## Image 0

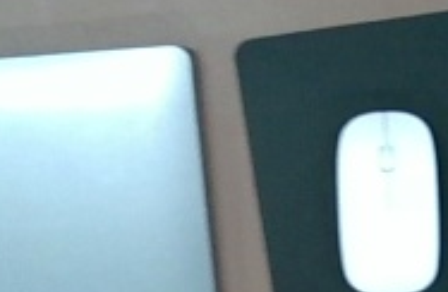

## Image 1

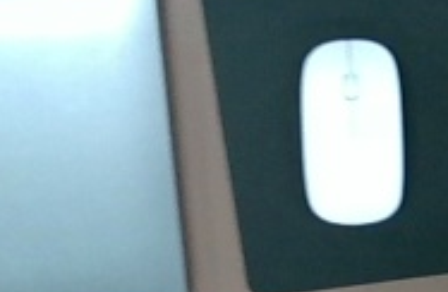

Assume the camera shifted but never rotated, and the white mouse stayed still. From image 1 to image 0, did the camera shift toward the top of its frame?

Yes

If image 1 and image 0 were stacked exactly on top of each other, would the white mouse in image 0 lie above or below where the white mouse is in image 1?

Below

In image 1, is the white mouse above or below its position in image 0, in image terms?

Above

